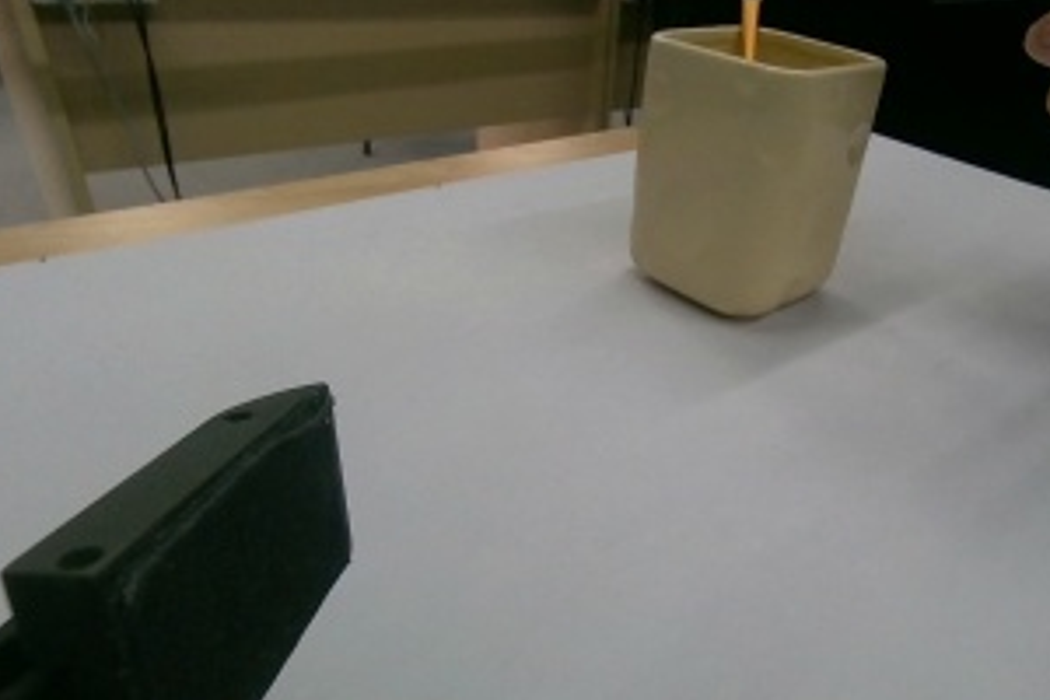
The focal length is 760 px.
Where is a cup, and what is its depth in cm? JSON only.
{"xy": [757, 127], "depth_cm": 29.9}
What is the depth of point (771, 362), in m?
0.33
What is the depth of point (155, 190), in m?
1.41
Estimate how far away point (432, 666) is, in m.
0.19
